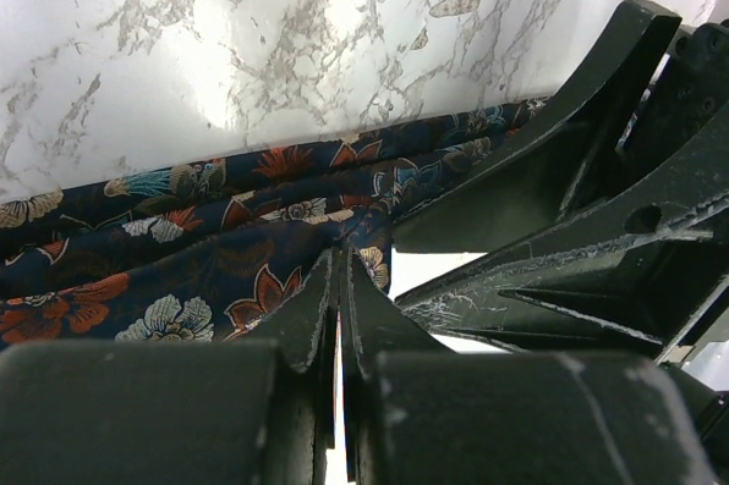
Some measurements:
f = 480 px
Estimate the camera's range to the flowered fabric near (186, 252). In m, please. Number only. 0.137
How big is the sideways gap from the hand to the flowered fabric, and which way (m)? Number only. Use signs: + is left. 0.043
